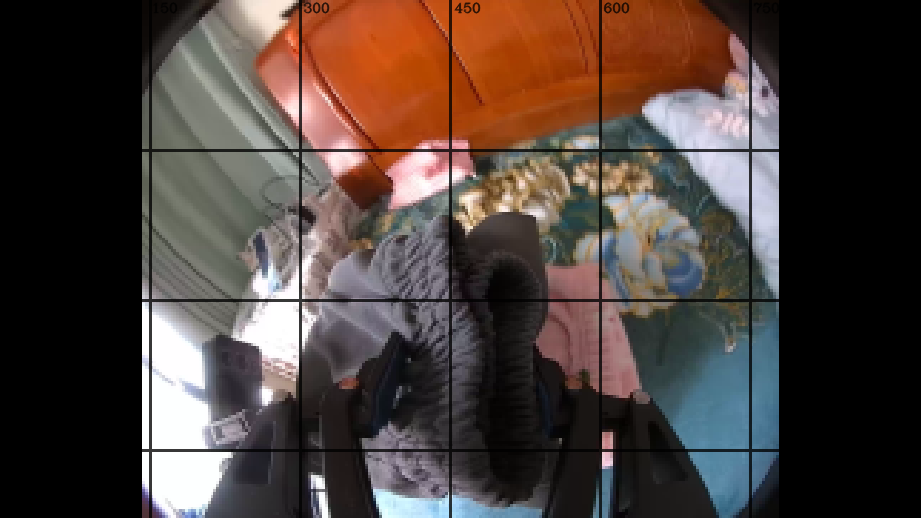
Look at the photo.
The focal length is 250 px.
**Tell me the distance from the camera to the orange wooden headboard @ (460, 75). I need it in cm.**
38.1 cm.

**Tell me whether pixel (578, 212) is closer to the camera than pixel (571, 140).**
Yep.

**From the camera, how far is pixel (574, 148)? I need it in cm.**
41.4 cm.

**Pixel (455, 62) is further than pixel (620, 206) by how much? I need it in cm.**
4.9 cm.

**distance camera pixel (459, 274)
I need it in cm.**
9.9 cm.

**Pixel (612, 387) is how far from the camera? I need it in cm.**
15.0 cm.

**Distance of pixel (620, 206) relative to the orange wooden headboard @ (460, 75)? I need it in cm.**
39.6 cm.

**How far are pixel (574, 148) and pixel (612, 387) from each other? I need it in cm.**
44.9 cm.

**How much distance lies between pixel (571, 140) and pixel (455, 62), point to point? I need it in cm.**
29.5 cm.

